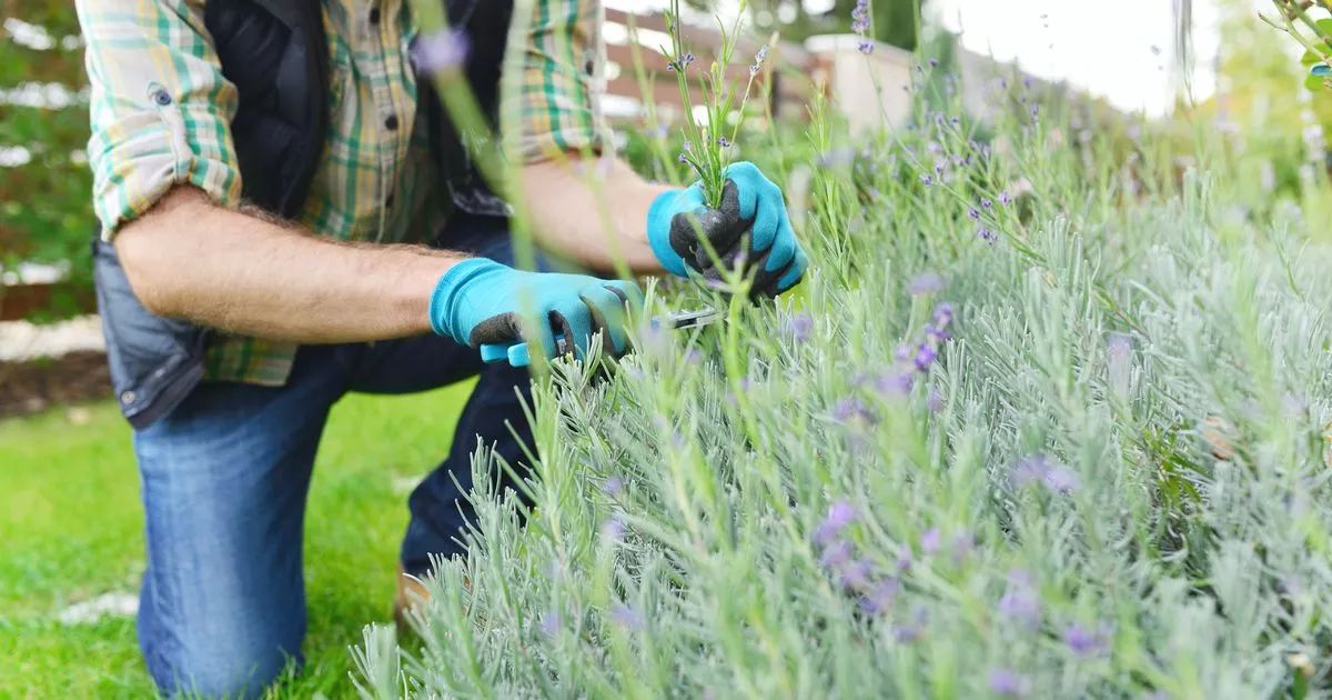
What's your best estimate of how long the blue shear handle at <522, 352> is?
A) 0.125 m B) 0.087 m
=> A) 0.125 m
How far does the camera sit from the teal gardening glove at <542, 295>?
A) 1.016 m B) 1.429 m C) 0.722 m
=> A) 1.016 m
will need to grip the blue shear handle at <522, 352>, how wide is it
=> 0.017 m
